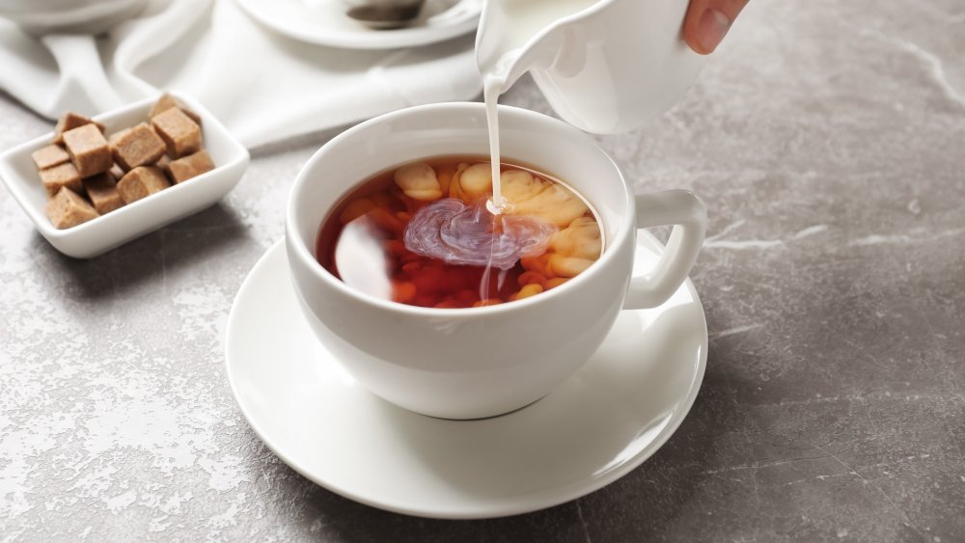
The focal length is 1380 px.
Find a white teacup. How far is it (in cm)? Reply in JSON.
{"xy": [500, 332], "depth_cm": 38.8}
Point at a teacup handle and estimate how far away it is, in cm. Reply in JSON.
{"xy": [675, 249], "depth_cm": 44.5}
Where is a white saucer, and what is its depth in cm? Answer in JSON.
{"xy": [464, 448], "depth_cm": 41.7}
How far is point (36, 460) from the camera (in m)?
0.446
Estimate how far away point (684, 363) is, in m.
0.441
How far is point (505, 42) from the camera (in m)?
0.450
